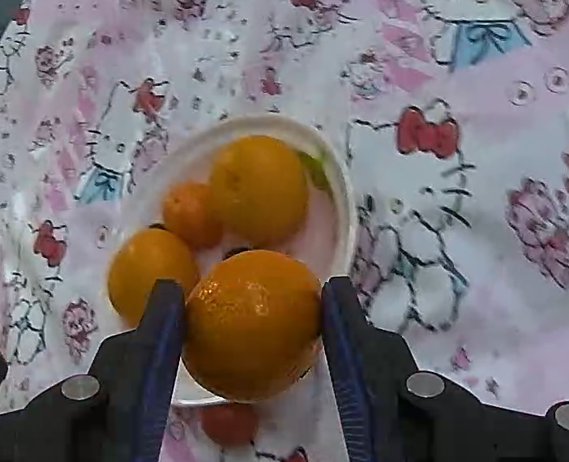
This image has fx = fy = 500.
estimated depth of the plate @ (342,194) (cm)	28.0
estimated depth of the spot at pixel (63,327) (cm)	36.5
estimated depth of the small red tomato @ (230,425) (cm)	25.7
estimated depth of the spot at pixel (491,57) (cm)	26.0
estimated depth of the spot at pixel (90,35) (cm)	53.0
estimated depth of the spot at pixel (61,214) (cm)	41.8
